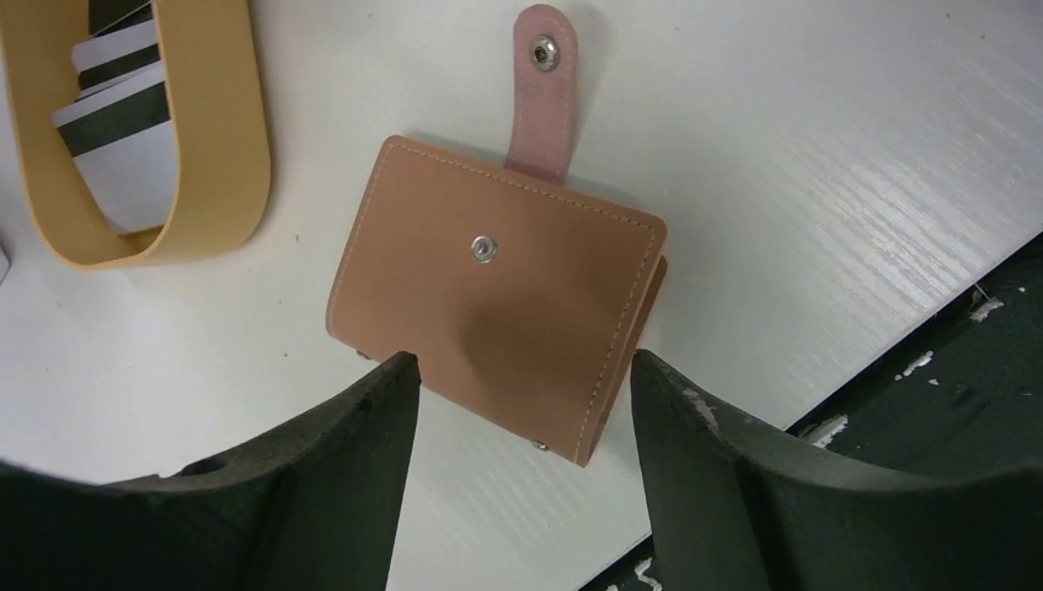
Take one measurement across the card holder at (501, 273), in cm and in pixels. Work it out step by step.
Actual size ≈ 10.4 cm
Opposite edges: (447, 398), (571, 92)
Size in the image = √((571 - 447)² + (398 - 92)²) = 330 px
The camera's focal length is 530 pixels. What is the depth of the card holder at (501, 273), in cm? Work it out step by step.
Depth = focal length × actual size / size in the image = 530 × 10.4 / 330 = 16.7 cm
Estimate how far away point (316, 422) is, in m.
0.093
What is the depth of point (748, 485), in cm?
6.9
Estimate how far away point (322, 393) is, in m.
0.221
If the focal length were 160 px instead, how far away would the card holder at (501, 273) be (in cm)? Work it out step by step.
Depth = focal length × actual size / size in the image = 160 × 10.4 / 330 = 5.0 cm
